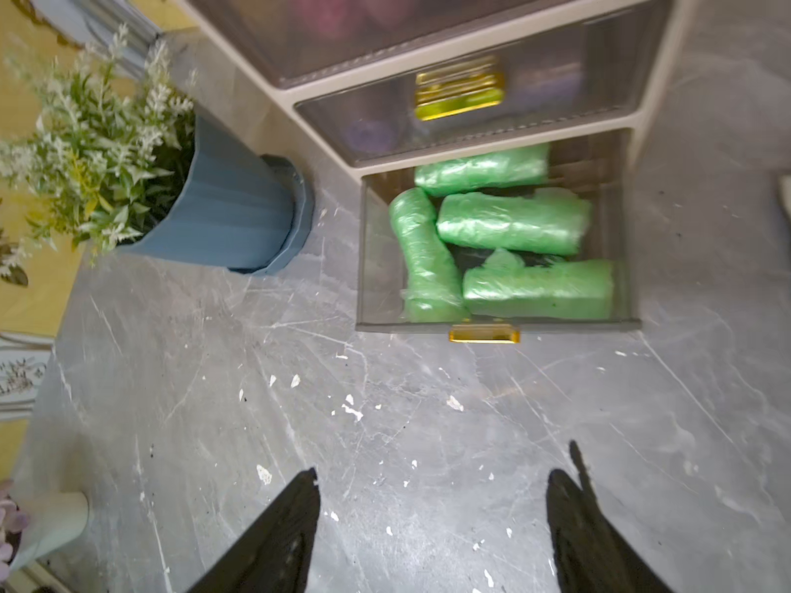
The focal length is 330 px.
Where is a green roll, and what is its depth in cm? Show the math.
Pixel: (435, 287)
Edges: (411, 189), (438, 321)
Span in pixels = √((438 − 411)² + (321 − 189)²) = 135 px
Physical span ≈ 10.6 cm
Distance = focal length × physical span / span in pixels = 330 × 10.6 / 135 = 25.9 cm
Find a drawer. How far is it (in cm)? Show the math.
Pixel: (567, 77)
Edges: (331, 146), (656, 52)
Span in pixels = √((656 − 331)² + (146 − 52)²) = 338 px
Physical span ≈ 18.2 cm
Distance = focal length × physical span / span in pixels = 330 × 18.2 / 338 = 17.8 cm
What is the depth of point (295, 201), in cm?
37.8
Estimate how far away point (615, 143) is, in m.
0.210
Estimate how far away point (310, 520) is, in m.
0.091
